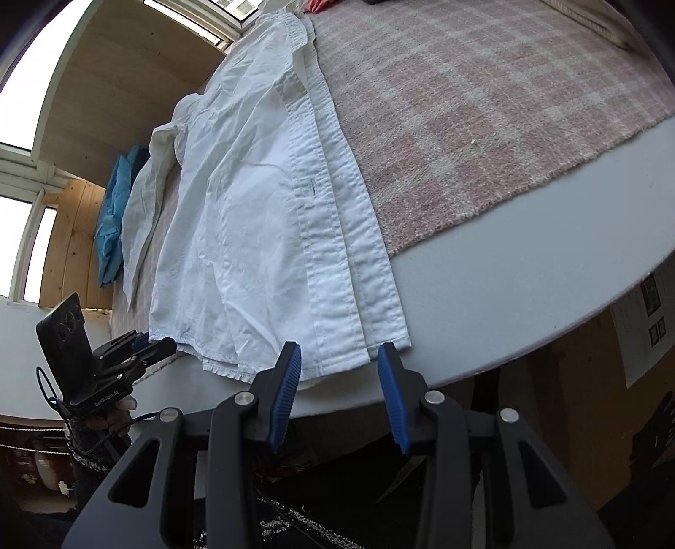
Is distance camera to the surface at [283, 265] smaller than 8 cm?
no
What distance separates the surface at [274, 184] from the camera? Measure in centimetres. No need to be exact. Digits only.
17
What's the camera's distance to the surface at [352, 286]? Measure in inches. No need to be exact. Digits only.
5
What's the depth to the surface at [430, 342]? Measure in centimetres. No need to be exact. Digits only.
12
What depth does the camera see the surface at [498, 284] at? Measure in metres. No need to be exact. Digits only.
0.10
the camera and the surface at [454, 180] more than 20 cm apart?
no
